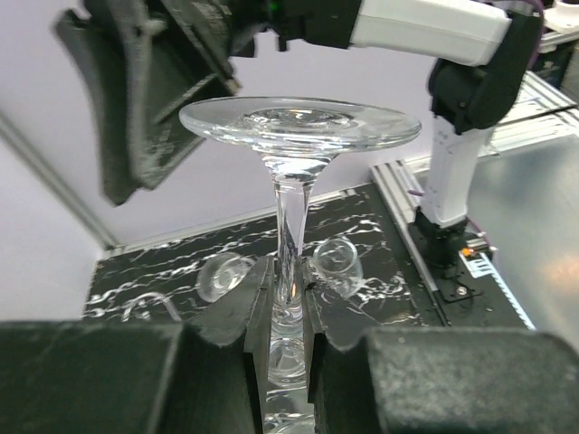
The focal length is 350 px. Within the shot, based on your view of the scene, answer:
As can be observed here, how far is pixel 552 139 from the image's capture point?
0.878 meters

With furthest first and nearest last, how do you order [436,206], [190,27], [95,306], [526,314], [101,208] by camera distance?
[101,208] → [95,306] → [526,314] → [436,206] → [190,27]

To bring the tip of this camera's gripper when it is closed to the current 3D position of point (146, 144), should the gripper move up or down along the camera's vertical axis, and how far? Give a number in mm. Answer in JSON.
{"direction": "up", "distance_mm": 59}

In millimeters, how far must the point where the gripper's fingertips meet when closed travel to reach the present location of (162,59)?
141

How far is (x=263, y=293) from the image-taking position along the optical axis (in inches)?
4.04

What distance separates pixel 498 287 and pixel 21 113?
0.973 m

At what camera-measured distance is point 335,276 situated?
529 mm

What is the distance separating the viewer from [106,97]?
0.218 m

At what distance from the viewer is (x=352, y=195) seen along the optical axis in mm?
882

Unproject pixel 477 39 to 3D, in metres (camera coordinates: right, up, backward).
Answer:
(0.194, 0.188, -0.362)

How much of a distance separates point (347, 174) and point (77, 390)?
0.933 metres

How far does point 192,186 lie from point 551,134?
917 mm

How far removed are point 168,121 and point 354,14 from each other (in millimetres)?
193

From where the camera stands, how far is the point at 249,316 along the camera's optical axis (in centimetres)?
8.4

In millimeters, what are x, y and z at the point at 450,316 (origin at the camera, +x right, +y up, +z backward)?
(288, -173, -633)

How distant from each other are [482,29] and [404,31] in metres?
0.094

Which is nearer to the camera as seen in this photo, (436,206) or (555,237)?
(436,206)

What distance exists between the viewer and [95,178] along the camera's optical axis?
81.1 cm

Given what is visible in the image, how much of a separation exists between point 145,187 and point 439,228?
532 mm

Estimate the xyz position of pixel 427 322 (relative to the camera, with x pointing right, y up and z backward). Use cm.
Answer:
(25.0, -18.7, -64.1)

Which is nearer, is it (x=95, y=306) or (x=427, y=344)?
(x=427, y=344)

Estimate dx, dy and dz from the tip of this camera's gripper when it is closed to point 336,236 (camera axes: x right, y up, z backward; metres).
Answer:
(0.105, -0.018, -0.658)

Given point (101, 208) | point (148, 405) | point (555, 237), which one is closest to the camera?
point (148, 405)

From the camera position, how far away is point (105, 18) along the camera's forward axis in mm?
214

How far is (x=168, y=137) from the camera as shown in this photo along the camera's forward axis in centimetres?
19.6

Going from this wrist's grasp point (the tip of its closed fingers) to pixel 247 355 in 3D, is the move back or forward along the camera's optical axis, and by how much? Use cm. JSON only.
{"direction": "back", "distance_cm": 8.8}
